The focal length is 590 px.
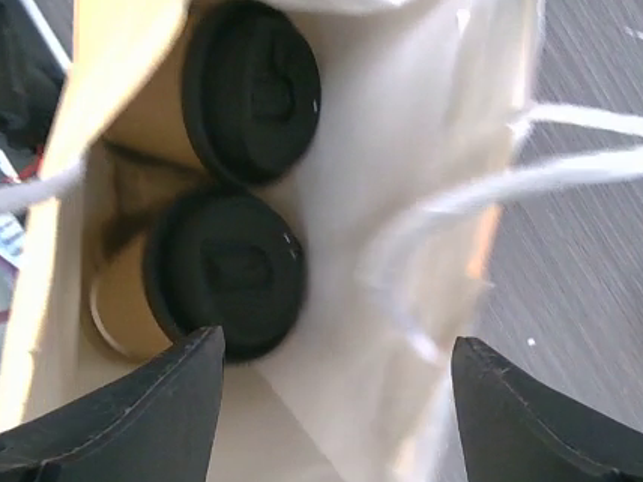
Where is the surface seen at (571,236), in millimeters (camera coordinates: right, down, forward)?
(188, -3, 435)

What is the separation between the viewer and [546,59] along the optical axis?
43.6 cm

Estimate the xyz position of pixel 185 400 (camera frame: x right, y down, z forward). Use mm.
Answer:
(-27, 31, 114)

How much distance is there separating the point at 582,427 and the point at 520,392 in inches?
0.63

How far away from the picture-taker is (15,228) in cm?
46.6

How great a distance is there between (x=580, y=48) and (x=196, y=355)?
0.413m

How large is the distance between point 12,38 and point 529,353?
0.405 metres

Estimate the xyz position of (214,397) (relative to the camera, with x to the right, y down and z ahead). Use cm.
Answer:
(-2.6, 3.7, 14.0)

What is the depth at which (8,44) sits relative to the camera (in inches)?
13.98

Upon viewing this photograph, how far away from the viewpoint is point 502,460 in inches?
3.92

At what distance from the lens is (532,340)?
1.435 ft

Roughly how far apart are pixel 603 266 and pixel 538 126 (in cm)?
11.6

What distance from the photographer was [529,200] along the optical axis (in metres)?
0.437

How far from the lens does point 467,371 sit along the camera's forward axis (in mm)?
129

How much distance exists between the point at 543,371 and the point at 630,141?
0.184 meters

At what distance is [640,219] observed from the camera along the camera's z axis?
16.95 inches

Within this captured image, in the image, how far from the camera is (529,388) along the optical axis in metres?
0.101

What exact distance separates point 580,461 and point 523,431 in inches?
0.75
